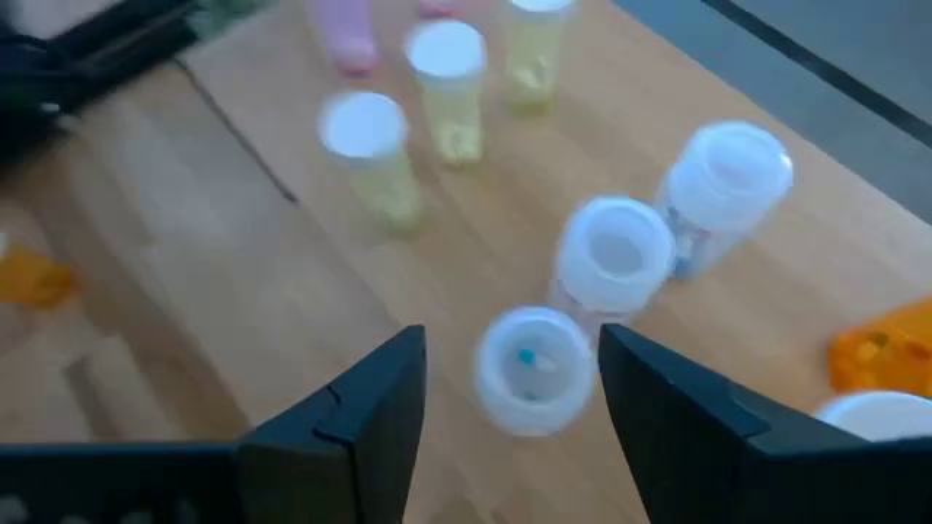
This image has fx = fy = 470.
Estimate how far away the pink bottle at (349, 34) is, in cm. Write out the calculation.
Physical size ≈ 2.3 cm
Opposite edges: (324, 39), (371, 31)
Size in the image = √((371 − 324)² + (39 − 31)²) = 48 px
Depth = focal length × physical size / size in the image = 470 × 2.3 / 48 = 22.5 cm
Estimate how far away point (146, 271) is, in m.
0.363
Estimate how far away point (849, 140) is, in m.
1.353
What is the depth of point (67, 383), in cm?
33.3
